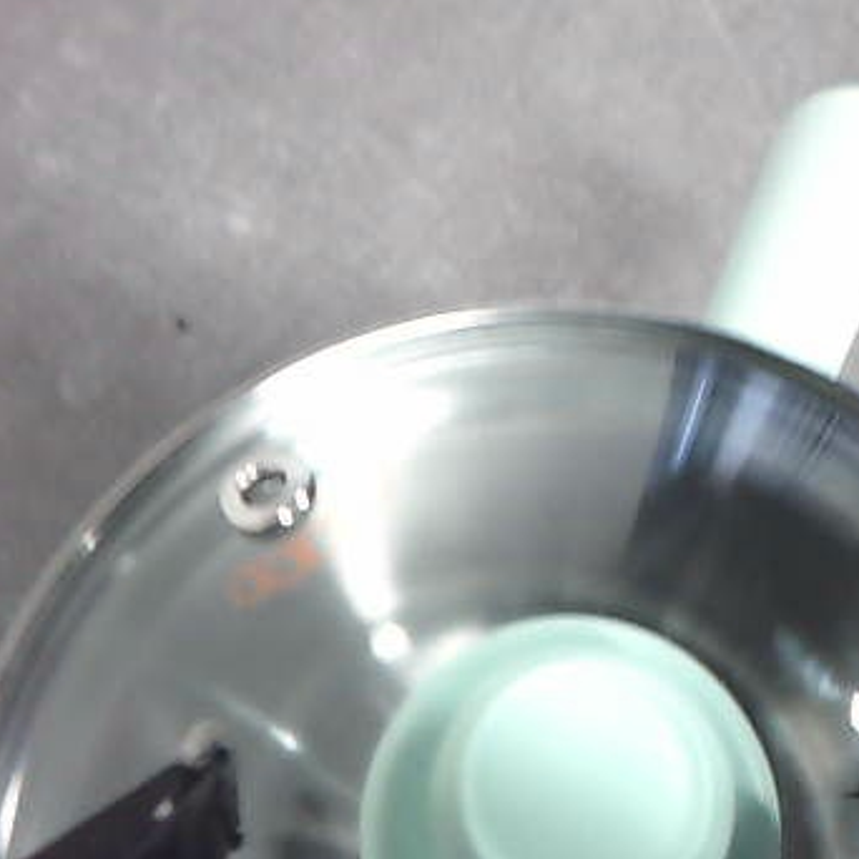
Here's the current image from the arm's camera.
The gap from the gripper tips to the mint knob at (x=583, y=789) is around 1.1 centimeters.
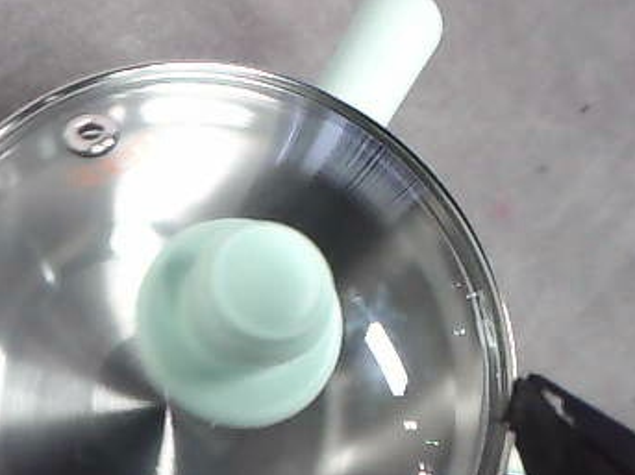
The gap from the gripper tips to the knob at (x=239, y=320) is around 4.8 centimeters.
